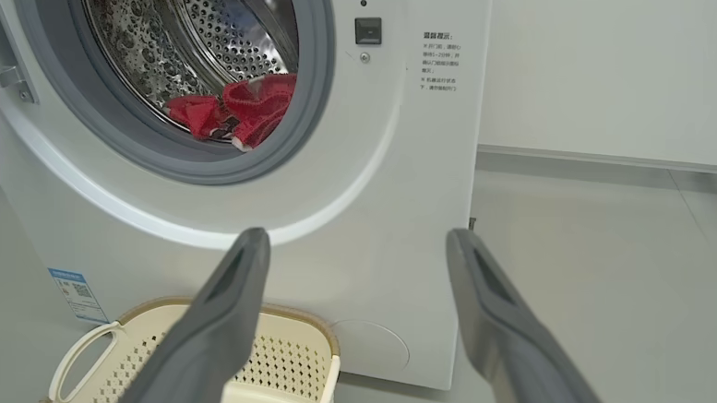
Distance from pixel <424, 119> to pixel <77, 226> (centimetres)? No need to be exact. approx 44 cm
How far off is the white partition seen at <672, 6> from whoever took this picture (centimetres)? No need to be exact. I'd say 75 cm.
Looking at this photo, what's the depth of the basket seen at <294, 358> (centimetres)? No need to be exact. It's 54 cm away.
